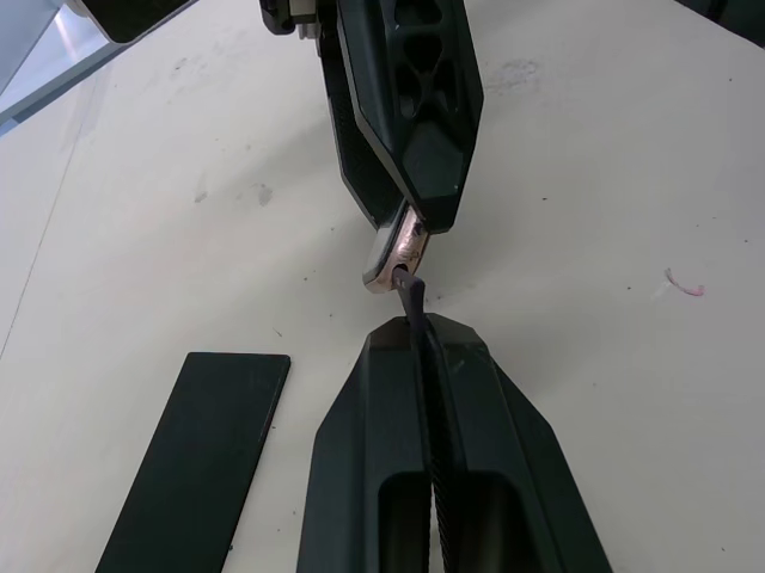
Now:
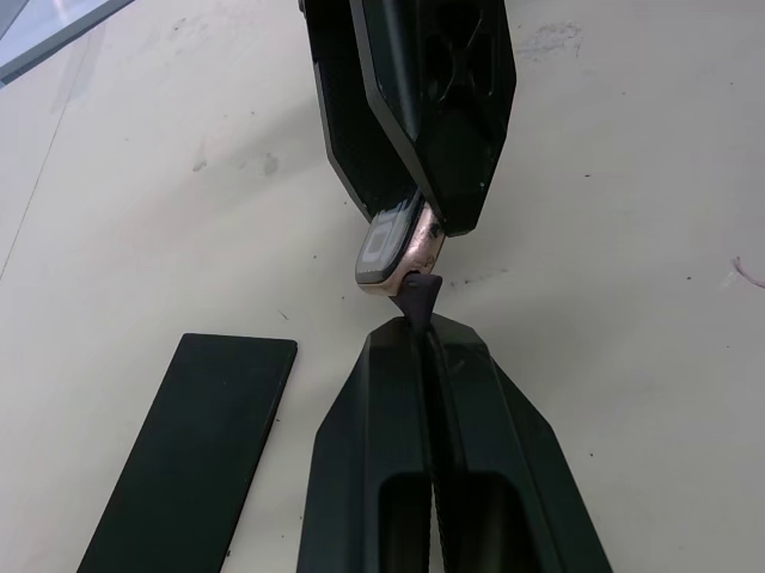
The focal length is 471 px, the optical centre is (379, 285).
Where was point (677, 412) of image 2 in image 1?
[618, 405]
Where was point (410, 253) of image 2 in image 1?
moved
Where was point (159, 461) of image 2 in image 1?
[167, 469]
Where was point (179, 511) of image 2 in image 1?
[186, 513]
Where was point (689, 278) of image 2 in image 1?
[630, 287]
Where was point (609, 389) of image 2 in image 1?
[561, 388]
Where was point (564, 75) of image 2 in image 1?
[527, 107]
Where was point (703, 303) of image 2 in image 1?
[642, 309]
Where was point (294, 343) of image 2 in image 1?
[288, 357]
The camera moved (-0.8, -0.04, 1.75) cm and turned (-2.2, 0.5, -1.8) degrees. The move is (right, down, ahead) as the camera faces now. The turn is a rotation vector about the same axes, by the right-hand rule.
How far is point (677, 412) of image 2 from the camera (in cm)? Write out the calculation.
Same point in image 1: (618, 405)
Lens distortion: small
Corrected for the turn = (618, 405) rotated by (2.2, -0.5, 1.8) degrees = (607, 393)
Parallax in x = 607 - 677 = -70 px
Pixels from centre = 607 - 379 = 228 px
Depth = (focal length × move right - pixels from centre × move ahead) / parallax = (471 × (-0.8) - 228 × 1.75) / (-70) = (-376.8 - 399) / (-70) = -775.8 / (-70) = 11.1 cm
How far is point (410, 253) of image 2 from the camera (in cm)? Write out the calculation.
Same point in image 1: it moved, so can't triangulate
Estimated depth ≈ 9.8 cm
